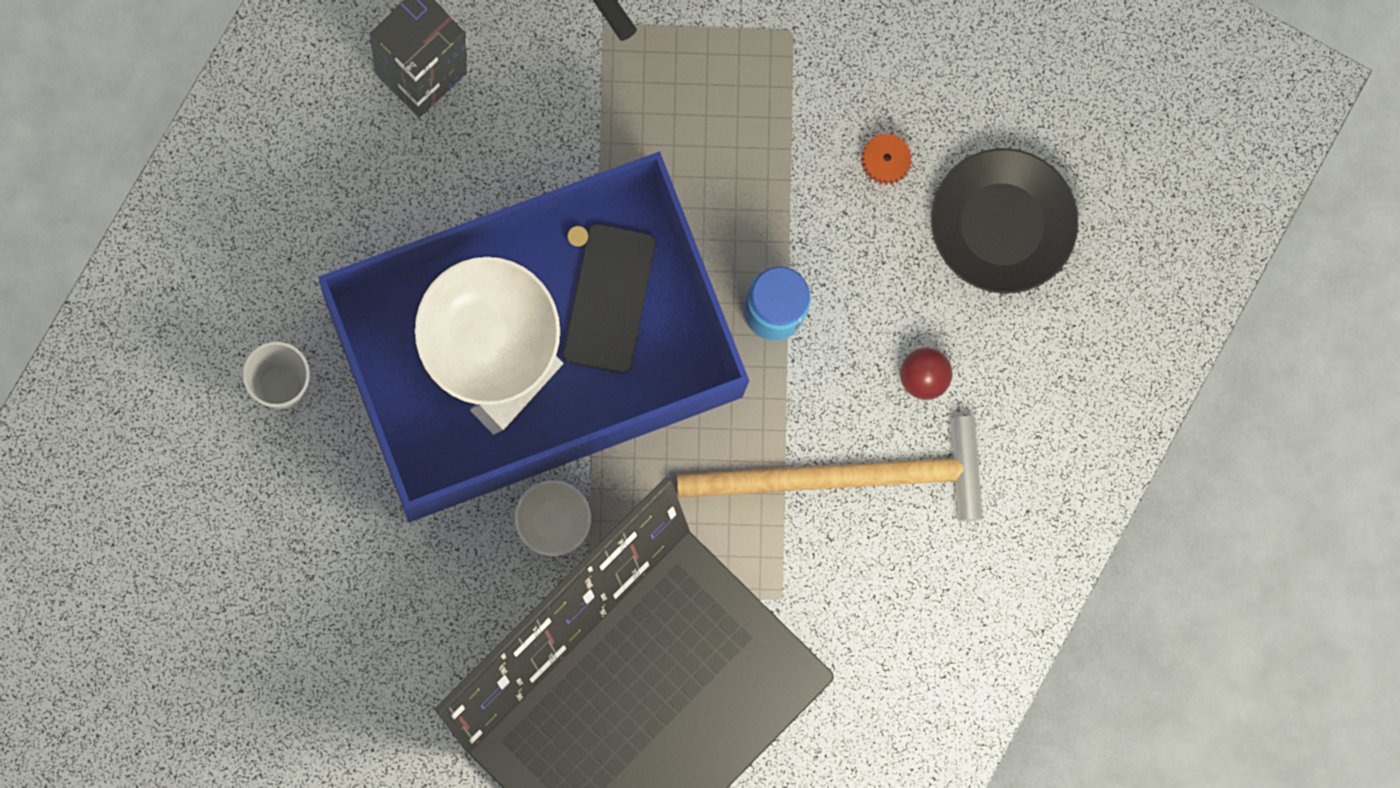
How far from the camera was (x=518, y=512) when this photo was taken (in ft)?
13.639

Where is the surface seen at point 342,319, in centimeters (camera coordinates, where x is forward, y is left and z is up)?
(420.5, 38.1, 7.9)

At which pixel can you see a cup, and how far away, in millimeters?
(276, 375), 4193 millimeters

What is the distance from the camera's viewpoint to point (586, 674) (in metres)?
4.153

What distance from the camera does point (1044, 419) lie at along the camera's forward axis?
13.884 feet

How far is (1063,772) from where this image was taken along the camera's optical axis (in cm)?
505.9

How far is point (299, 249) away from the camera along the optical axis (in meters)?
4.218

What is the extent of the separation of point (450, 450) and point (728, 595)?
333 millimetres

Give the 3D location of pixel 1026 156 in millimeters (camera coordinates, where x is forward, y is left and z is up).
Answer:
(4251, -352, 256)

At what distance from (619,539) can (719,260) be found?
1.295ft

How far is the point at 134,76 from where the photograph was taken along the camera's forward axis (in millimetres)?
5132

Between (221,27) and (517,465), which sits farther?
(221,27)

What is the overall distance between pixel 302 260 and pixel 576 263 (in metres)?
0.293

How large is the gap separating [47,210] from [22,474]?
0.995m

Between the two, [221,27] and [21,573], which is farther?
[221,27]

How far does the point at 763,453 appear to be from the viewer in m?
4.209

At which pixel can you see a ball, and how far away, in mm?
(926,373), 4175 mm

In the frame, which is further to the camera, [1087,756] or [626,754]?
[1087,756]

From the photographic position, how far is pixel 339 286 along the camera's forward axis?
4155 mm
